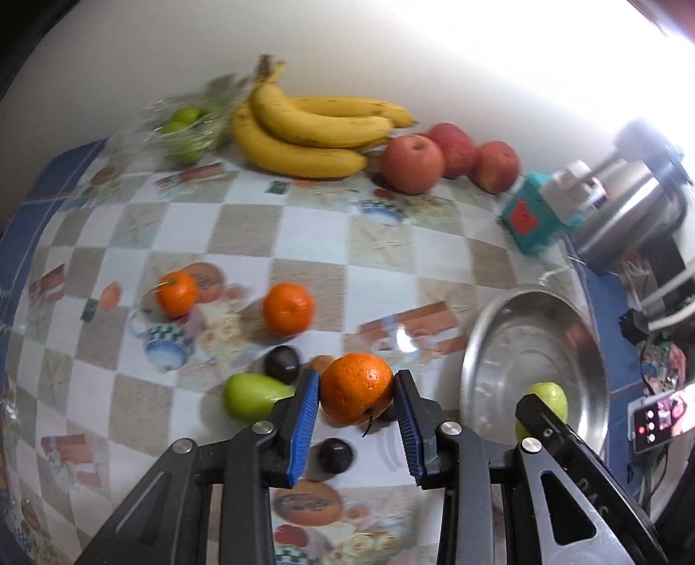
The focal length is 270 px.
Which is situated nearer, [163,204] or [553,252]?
[163,204]

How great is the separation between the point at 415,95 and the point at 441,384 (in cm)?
37.8

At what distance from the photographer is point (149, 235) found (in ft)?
0.753

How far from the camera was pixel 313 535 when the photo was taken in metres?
0.135

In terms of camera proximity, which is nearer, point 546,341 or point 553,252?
point 546,341

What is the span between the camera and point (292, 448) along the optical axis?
0.216 feet

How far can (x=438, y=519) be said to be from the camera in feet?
0.495

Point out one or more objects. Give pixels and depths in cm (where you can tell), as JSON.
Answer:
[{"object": "steel bowl", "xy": [486, 329], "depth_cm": 20.8}, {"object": "steel kettle", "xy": [633, 214]}, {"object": "white plug", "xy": [573, 190], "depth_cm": 19.2}]

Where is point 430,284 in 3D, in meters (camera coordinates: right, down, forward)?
(0.079, 0.001, 0.253)

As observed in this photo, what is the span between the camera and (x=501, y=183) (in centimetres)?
32.5

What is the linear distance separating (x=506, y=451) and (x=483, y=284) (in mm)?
231

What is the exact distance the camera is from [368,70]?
0.296m

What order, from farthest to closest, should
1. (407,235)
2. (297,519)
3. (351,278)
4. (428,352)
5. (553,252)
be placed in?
(553,252), (407,235), (351,278), (428,352), (297,519)

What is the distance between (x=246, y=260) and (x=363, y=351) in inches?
5.14

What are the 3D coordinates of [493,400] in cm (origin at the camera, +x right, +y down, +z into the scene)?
(13.5, 10.6, 20.7)

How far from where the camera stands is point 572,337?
24.1 cm

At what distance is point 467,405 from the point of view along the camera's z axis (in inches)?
6.76

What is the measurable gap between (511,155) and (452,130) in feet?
0.315
